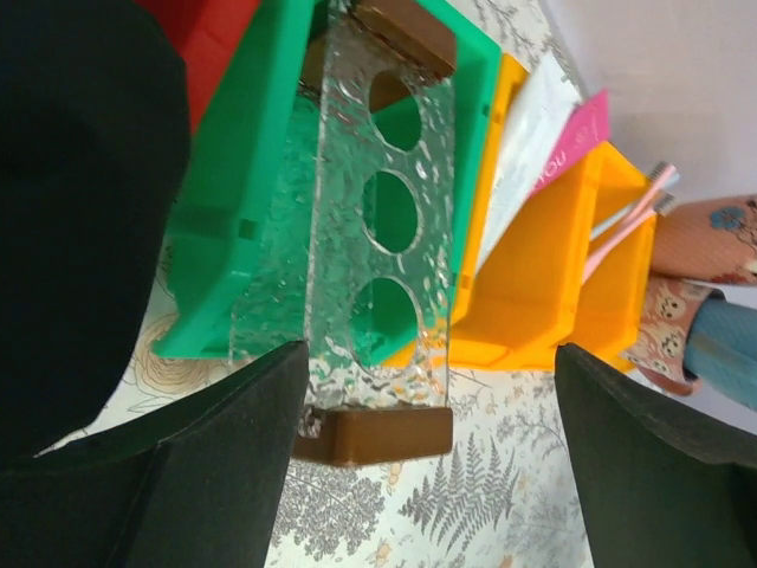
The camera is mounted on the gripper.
The distance between the camera and the blue mug comes out to 400 millimeters.
With respect to the gripper tips, the lateral displacement of the blue mug is 247 millimeters right.
